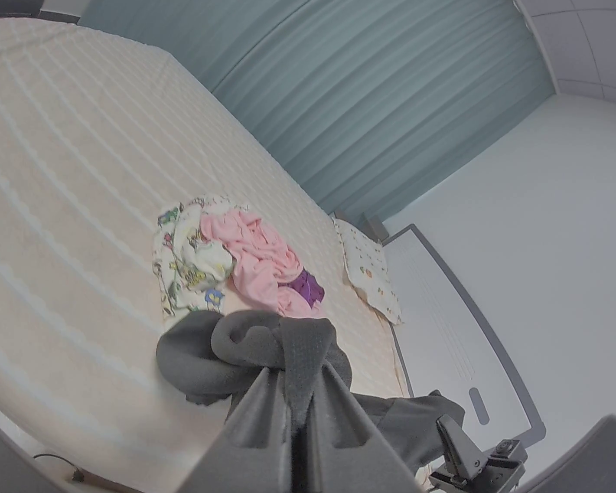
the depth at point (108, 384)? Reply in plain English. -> Roughly 17.3 cm from the viewpoint.
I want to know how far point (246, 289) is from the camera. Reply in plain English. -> 41.6 cm from the camera.
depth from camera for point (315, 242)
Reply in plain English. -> The camera is 100.3 cm from point (315, 242).
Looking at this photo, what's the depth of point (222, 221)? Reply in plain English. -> 42.1 cm from the camera.
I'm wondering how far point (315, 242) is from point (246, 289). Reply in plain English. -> ~61.5 cm
